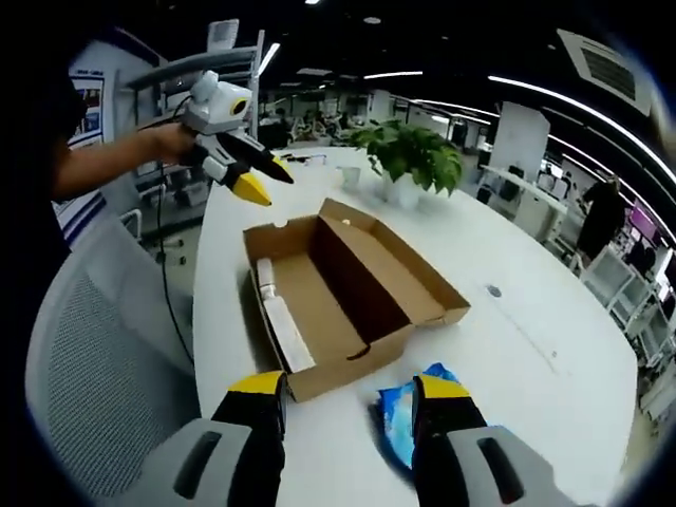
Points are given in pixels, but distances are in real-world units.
The straight-line distance between the spot at pixel 390,321 and the spot at pixel 387,298 is 31 millimetres.
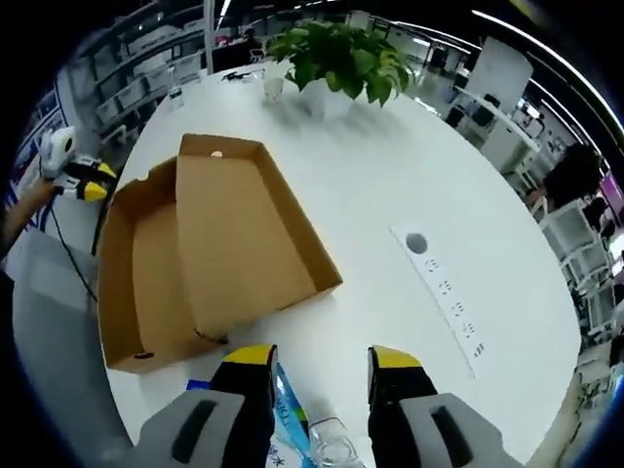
The straight-line distance between the spot at pixel 233,182 and the spot at pixel 430,90 is 4694 millimetres.
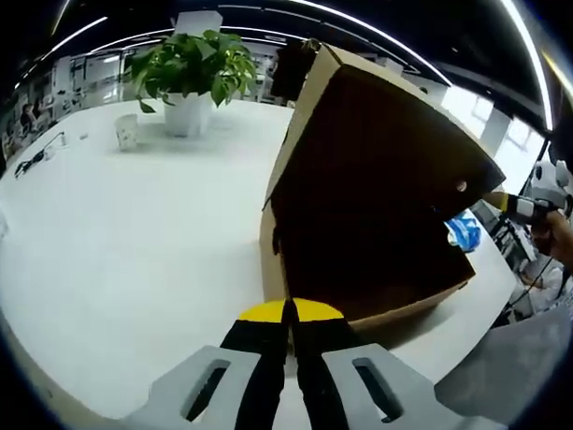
The straight-line distance between the spot at pixel 242,73 and the spot at pixel 218,222 is 419 millimetres.
